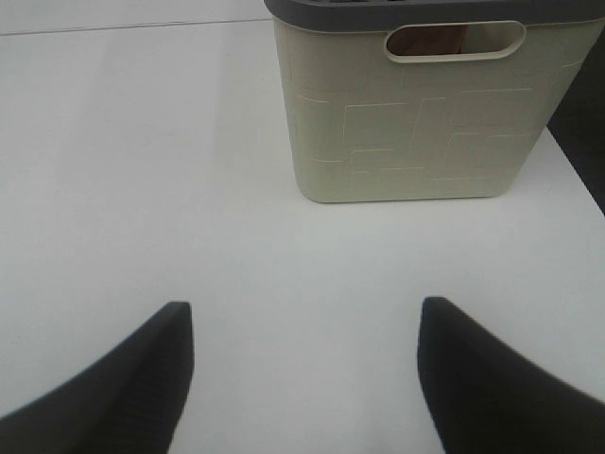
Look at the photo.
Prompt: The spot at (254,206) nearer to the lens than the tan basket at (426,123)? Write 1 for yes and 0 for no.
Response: 0

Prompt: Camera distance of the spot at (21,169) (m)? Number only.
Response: 0.511

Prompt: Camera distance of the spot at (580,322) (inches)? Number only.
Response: 15.1

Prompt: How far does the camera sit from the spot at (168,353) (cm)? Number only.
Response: 9.9

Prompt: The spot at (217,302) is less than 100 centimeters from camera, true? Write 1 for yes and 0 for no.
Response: 1

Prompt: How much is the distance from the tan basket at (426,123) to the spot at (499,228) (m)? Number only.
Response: 0.138

